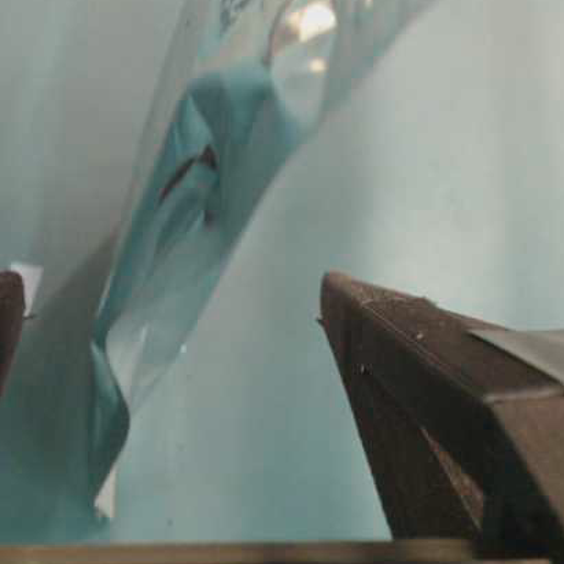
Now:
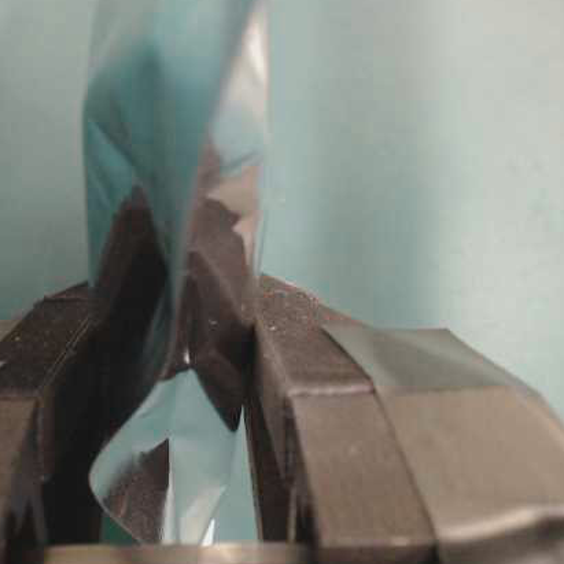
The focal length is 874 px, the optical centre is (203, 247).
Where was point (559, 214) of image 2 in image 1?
[469, 211]
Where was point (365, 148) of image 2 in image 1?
[322, 149]
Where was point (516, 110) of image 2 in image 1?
[444, 128]
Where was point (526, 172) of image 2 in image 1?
[446, 177]
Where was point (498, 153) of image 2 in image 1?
[426, 160]
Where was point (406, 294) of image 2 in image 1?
[345, 262]
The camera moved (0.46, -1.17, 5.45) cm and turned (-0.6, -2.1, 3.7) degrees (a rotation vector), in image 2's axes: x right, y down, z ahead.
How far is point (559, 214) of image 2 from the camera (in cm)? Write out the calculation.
Same point in image 1: (469, 211)
Lens distortion: small
Corrected for the turn = (469, 211) rotated by (0.6, 2.1, -3.7) degrees = (501, 183)
Shift in x = 501 − 559 = -58 px
Pixels from centre = 501 − 203 = 298 px
Depth = (focal length × move right − pixels from centre × move ahead) ÷ shift = (874 × 0.46 − 298 × 5.45) ÷ (-58) = (402.04 − 1624.1) ÷ (-58) = -1222.06 ÷ (-58) = 21.1 cm
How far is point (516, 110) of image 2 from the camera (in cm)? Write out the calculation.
Same point in image 1: (444, 128)
Lens distortion: small
Corrected for the turn = (444, 128) rotated by (0.6, 2.1, -3.7) degrees = (471, 101)
Shift in x = 471 − 516 = -45 px
Pixels from centre = 471 − 203 = 268 px
Depth = (focal length × move right − pixels from centre × move ahead) ÷ shift = (874 × 0.46 − 268 × 5.45) ÷ (-45) = (402.04 − 1460.6) ÷ (-45) = -1058.56 ÷ (-45) = 23.5 cm
